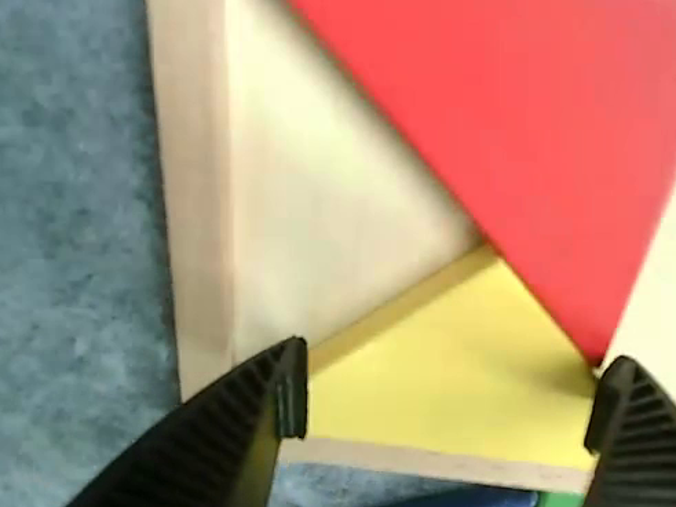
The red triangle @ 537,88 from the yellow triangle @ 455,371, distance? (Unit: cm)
5.5 centimetres
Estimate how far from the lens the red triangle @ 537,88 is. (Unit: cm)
9.4 centimetres
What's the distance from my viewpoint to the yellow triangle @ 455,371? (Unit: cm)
12.0 centimetres
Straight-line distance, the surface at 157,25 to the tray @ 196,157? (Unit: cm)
2.2 centimetres
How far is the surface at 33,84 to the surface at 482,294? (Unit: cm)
8.6 centimetres
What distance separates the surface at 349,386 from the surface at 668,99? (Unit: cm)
7.6 centimetres
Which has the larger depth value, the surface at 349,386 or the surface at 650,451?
the surface at 349,386
